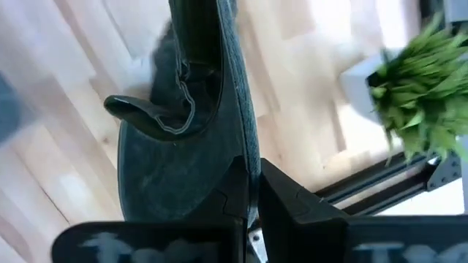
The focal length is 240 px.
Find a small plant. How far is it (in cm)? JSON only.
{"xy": [418, 83], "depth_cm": 21.5}
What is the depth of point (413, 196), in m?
0.381
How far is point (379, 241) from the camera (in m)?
0.034
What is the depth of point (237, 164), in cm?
9.5
